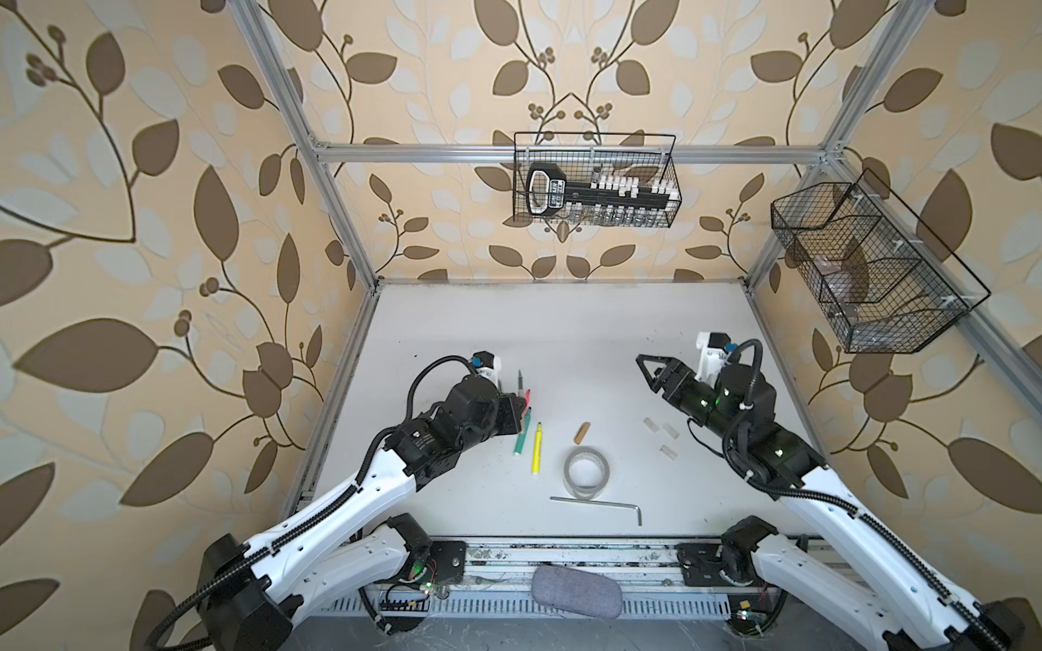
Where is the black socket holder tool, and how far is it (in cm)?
(548, 192), 85.3 cm
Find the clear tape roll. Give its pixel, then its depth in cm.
(587, 472), 86.3 cm
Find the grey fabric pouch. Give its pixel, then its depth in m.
(570, 591), 0.694 m
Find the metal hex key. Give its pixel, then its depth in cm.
(600, 503), 82.3 cm
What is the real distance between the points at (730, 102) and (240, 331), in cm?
108.8
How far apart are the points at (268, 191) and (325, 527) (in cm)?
69.5
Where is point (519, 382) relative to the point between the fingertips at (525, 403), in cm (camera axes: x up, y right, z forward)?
4.0, -1.1, 1.5
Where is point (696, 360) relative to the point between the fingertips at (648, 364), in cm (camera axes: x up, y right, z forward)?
1.5, 5.5, -8.3
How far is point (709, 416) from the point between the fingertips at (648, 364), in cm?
15.8
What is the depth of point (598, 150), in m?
0.917
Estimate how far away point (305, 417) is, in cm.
95.2
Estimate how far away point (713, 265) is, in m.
1.208
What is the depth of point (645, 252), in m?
1.177
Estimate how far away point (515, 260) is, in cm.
119.7
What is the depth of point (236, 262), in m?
0.714
